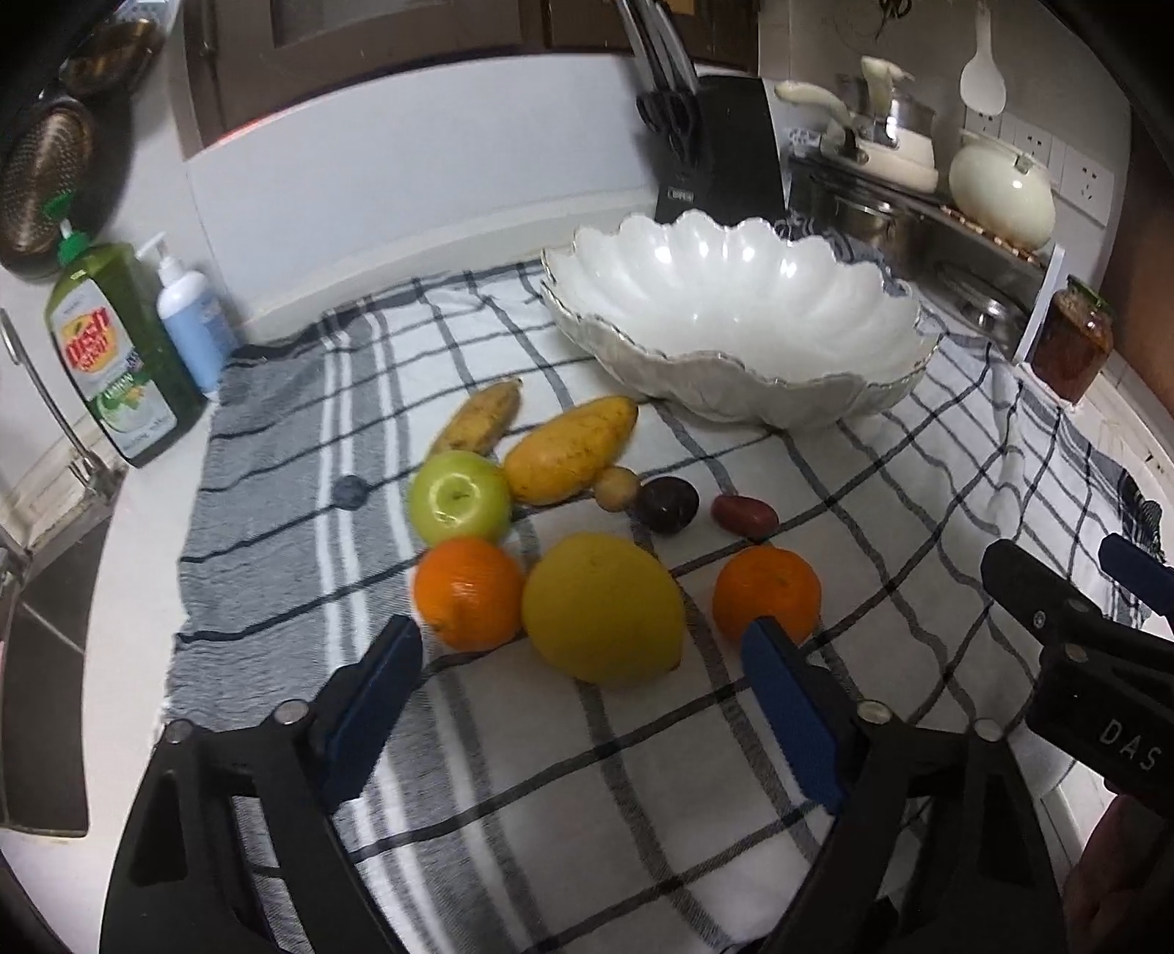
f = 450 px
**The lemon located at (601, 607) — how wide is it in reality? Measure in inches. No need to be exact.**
Around 2 in, I'd say.

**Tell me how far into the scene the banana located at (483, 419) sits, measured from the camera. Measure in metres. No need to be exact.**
It's 0.25 m away.

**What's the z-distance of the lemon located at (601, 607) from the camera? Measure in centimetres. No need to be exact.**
Maybe 14 cm.

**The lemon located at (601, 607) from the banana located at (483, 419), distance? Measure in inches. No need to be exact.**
I'd say 6 in.

